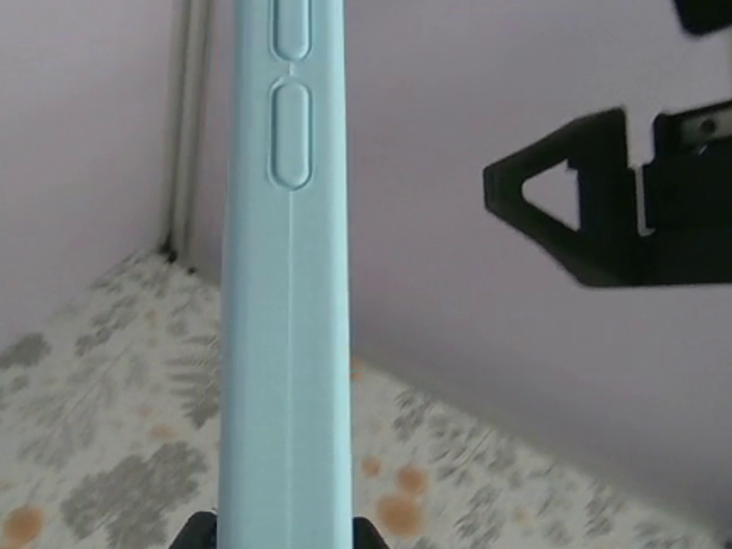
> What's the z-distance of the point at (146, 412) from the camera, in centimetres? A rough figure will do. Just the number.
65
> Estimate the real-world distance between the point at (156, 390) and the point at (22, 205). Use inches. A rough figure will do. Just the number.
8
